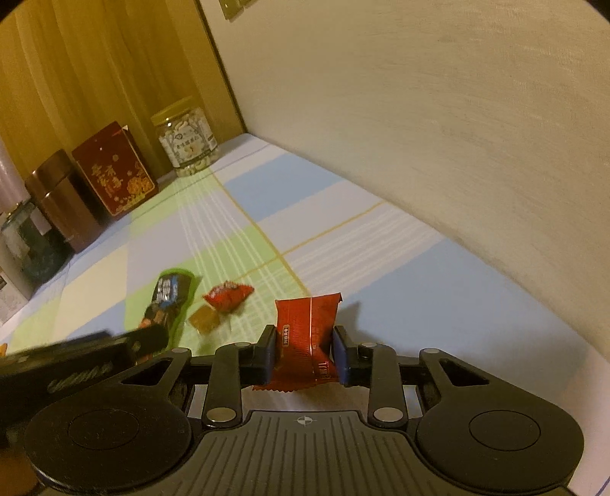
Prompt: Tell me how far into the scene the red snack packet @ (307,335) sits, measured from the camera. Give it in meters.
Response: about 0.132 m

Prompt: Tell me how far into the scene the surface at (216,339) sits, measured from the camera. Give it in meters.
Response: about 0.207 m

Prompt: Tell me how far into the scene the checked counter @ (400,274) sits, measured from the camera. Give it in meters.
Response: about 0.202 m

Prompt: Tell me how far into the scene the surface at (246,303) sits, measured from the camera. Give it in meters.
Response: about 0.226 m

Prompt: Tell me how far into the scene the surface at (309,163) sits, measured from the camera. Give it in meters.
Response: about 0.373 m

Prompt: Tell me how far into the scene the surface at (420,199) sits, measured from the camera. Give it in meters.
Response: about 0.228 m

